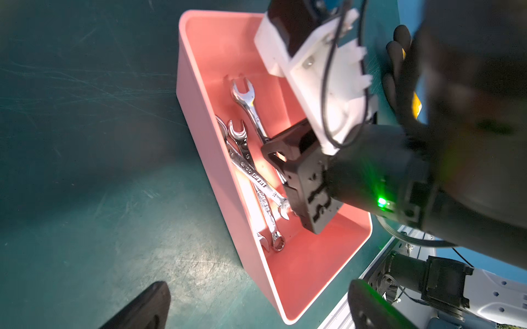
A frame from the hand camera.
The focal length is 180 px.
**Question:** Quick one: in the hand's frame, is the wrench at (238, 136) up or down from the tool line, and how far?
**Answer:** Up: 0.9 in

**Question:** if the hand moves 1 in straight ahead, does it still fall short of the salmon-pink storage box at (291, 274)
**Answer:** Yes

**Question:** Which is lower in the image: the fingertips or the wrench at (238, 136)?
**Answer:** The fingertips

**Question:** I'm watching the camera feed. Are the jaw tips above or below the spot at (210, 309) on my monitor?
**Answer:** Above

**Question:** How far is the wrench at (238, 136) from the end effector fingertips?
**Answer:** 5.8 in

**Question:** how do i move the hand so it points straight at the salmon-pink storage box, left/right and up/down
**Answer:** Right: 1.4 in, then down: 4.3 in

